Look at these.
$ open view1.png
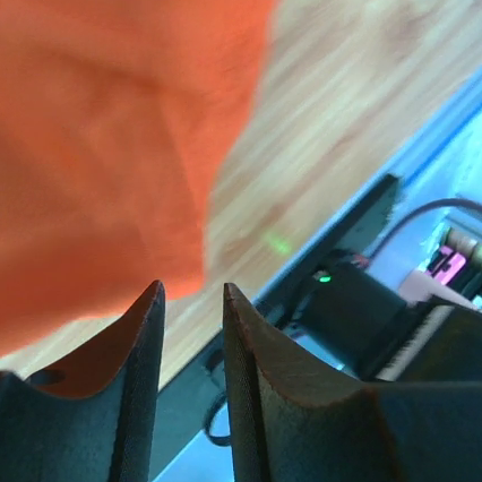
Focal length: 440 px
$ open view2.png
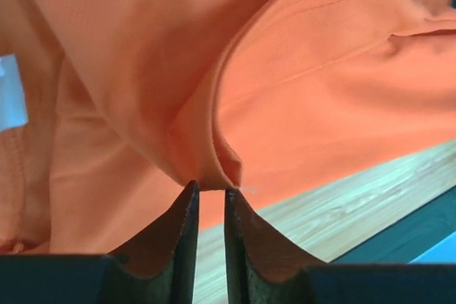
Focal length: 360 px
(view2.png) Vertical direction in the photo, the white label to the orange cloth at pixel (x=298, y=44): up.
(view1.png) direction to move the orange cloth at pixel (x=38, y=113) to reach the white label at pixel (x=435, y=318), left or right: right
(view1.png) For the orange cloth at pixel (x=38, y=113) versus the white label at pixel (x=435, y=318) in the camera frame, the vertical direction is up.
